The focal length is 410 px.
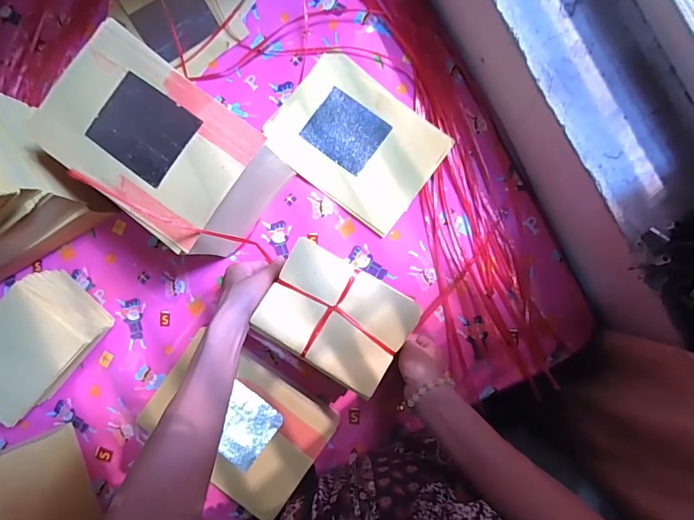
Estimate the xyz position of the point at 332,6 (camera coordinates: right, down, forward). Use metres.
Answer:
(-0.021, -0.370, 0.593)

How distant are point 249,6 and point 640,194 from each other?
0.575m

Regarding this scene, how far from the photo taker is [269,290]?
473 mm

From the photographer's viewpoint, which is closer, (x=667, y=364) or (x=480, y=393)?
(x=667, y=364)

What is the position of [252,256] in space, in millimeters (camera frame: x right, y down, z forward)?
(-138, -5, 597)

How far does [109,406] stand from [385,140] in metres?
0.560

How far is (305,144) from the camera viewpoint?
590 mm

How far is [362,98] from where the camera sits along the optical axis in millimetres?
586

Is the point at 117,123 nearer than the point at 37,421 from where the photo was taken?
Yes

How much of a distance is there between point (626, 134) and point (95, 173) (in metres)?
0.578

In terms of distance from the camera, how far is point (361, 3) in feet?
1.941

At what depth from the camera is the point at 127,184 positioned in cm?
44.3

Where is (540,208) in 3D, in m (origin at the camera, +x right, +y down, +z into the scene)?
(0.271, -0.072, 0.568)

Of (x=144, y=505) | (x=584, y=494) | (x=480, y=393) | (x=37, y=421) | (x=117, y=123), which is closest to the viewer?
(x=144, y=505)

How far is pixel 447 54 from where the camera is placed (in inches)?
22.93

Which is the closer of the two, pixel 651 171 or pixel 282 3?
pixel 651 171

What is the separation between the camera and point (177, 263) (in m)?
0.601

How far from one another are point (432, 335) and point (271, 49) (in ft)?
1.568

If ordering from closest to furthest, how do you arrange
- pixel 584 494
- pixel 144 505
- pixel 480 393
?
pixel 144 505 → pixel 480 393 → pixel 584 494

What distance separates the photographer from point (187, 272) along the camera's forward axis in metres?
0.602

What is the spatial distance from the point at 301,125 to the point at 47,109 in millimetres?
303

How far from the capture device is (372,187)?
585 mm

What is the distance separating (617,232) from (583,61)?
18.9 cm
